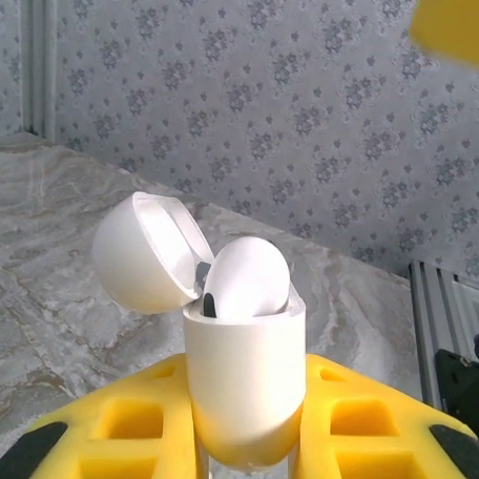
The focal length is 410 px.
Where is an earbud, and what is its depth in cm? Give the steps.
Location: (248, 282)
Opposite edges: (206, 279), (289, 279)
Span in the image = 289 − 206 = 83 px
Real span ≈ 1.5 cm
Depth = focal length × real span / span in the image = 410 × 1.5 / 83 = 7.4 cm
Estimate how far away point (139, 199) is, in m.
0.068
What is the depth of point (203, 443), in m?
0.068
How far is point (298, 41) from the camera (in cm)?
60.4
